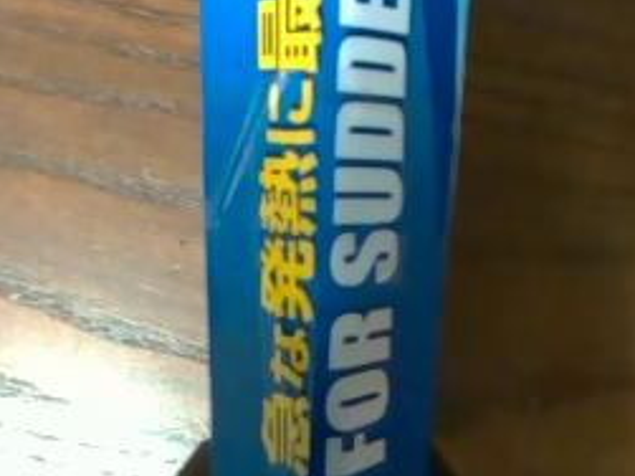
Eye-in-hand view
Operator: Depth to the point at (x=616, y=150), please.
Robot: 16.0 centimeters
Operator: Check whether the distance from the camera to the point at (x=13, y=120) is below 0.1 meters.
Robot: no
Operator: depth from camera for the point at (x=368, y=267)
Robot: 6.2 centimeters
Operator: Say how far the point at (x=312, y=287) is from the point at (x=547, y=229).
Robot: 11.1 centimeters
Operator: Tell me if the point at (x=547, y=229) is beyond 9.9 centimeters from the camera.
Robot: yes
